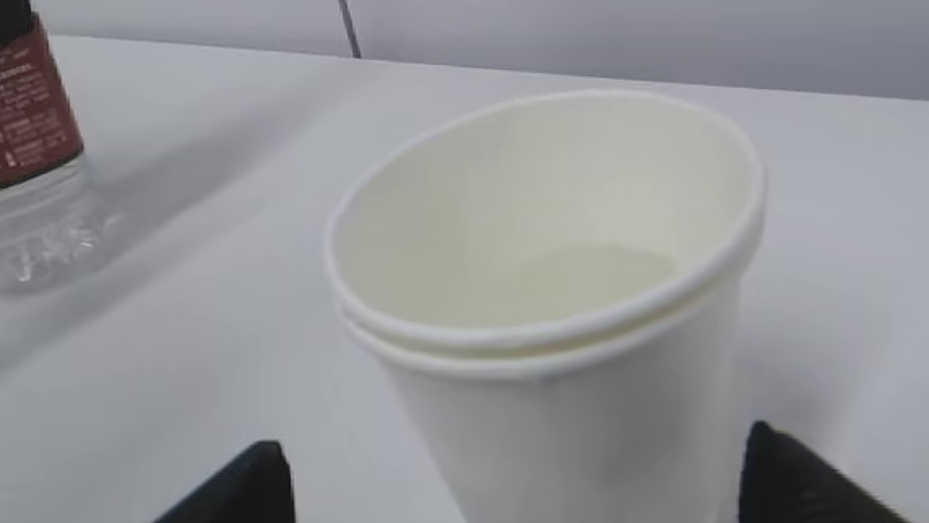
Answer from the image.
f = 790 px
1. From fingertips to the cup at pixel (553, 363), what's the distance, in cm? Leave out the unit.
1.9
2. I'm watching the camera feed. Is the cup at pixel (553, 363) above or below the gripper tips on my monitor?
above
